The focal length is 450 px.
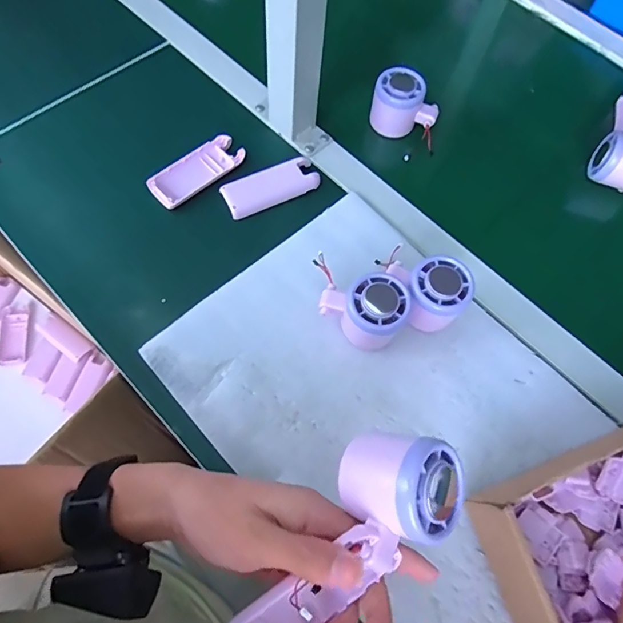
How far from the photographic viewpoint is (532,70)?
2.680 feet

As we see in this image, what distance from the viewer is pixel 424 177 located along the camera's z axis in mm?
943

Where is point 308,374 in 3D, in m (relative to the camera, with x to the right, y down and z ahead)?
(-0.003, 0.057, 0.411)

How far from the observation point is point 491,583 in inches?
13.92

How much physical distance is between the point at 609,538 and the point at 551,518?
0.053 meters

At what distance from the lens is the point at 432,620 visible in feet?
1.130

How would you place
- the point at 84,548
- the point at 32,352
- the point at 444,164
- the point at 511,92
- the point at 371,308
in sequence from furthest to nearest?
the point at 444,164, the point at 511,92, the point at 32,352, the point at 371,308, the point at 84,548

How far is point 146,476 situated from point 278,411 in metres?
0.127

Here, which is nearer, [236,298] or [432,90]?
[236,298]

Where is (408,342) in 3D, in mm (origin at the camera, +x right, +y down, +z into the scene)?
(93, 30, 434)

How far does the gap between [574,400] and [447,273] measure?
170 mm

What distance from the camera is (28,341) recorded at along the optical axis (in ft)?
2.515

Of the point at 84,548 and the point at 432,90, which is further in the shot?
the point at 432,90

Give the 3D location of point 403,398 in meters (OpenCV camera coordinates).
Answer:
(0.085, 0.080, 0.418)

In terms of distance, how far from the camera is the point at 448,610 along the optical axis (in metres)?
0.347

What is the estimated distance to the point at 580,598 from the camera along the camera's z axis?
1.096 ft

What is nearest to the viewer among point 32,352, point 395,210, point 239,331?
point 239,331

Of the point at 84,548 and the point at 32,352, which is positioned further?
the point at 32,352

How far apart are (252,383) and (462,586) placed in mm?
232

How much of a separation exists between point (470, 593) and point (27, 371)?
72.3cm

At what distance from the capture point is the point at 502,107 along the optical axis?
0.857 metres

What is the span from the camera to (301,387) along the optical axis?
40.6 centimetres

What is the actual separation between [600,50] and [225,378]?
2.297 feet
